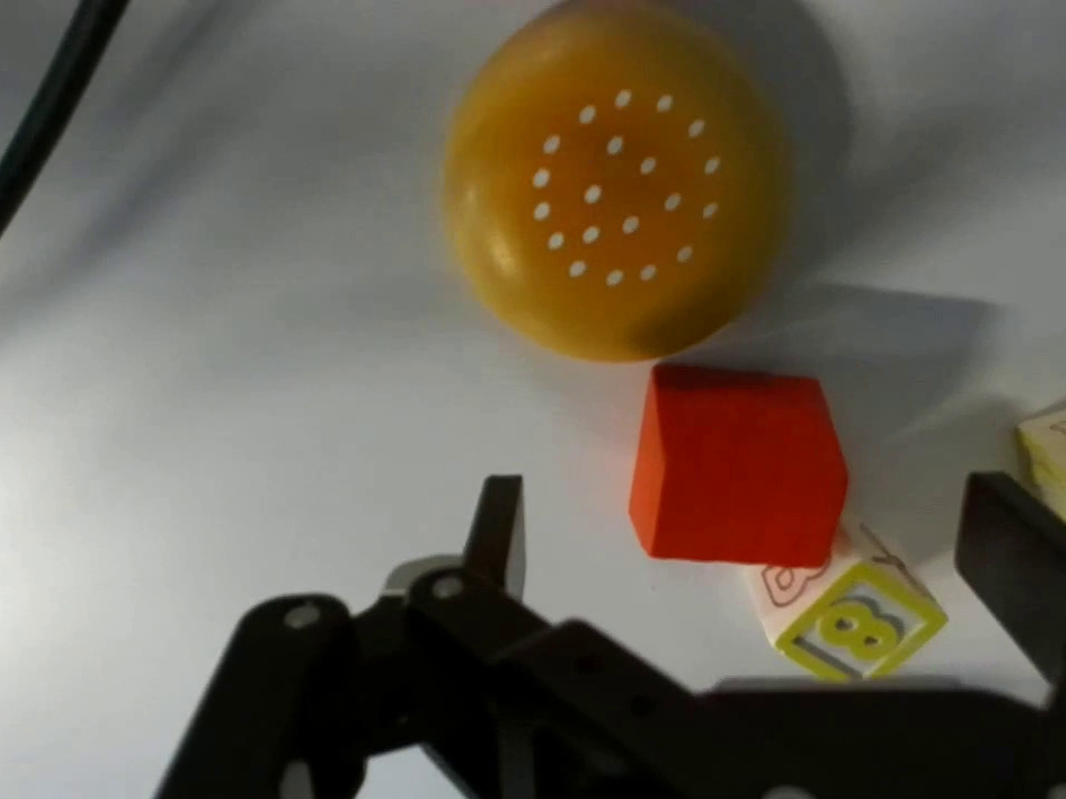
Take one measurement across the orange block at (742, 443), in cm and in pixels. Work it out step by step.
Actual span ≈ 4.5 cm
Edge pixels: (732, 563), (749, 371)
Apparent span = √((749 − 732)² + (563 − 371)²) = 193 px
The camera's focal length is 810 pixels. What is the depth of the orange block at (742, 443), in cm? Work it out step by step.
Distance = focal length × actual span ÷ apparent span = 810 × 4.5 ÷ 193 = 18.9 cm
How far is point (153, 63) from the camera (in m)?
0.159
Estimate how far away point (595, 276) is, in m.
0.163
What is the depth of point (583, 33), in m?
0.149
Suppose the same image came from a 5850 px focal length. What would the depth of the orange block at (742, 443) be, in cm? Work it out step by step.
Distance = focal length × actual span ÷ apparent span = 5850 × 4.5 ÷ 193 = 136.4 cm
